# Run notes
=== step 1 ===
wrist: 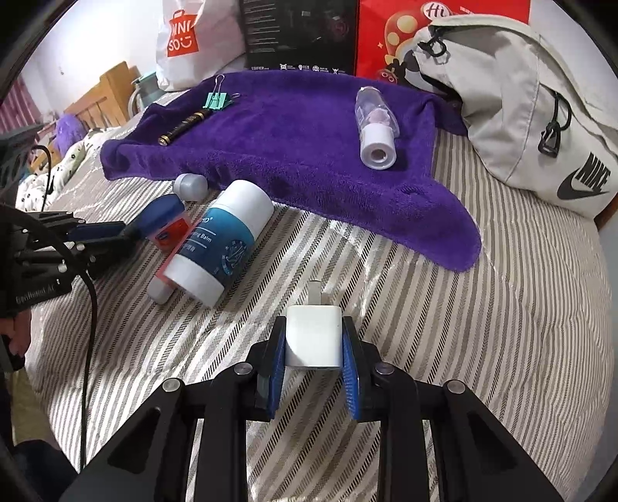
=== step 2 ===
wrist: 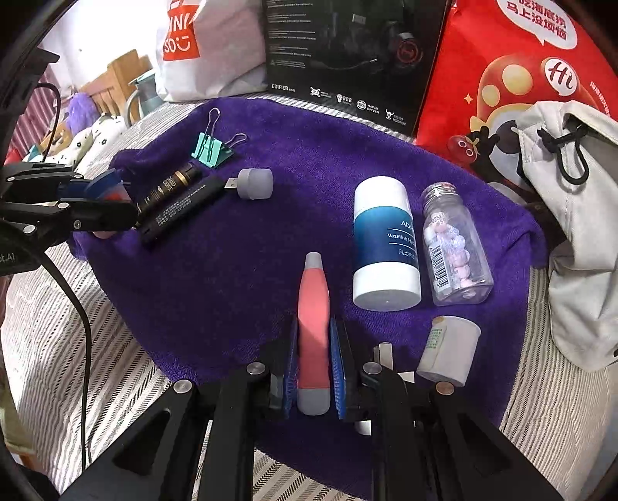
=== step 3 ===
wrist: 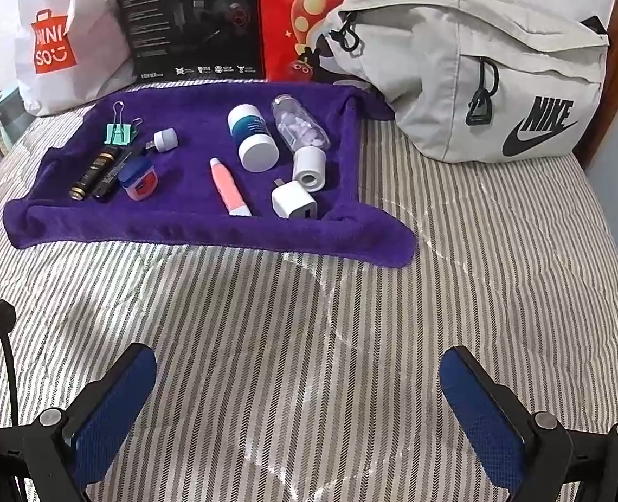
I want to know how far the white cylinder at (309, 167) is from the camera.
~27.8 cm.
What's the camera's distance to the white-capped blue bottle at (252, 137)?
~28.9 cm.
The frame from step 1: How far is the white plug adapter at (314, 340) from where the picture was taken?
~10.0 cm.
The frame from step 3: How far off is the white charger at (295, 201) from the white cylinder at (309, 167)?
~4.1 cm.
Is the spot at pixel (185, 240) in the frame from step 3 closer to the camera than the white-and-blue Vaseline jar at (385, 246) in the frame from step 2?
No.
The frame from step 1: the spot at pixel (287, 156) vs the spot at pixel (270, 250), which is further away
The spot at pixel (287, 156).
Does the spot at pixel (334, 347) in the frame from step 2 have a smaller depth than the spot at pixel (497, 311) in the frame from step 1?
Yes.
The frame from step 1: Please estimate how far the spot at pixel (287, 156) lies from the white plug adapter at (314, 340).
~15.9 cm.
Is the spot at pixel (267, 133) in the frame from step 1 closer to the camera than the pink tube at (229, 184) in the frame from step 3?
Yes.
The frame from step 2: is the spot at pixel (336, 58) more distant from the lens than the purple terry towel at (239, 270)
Yes.
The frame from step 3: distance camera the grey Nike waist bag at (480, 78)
~24.4 cm.
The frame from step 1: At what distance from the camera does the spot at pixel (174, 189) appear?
~16.5 cm.
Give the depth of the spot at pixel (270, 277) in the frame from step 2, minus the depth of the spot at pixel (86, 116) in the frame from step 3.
-20.5 cm.
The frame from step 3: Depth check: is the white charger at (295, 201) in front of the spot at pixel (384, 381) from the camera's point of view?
No.
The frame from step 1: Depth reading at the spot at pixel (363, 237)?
~15.3 cm.
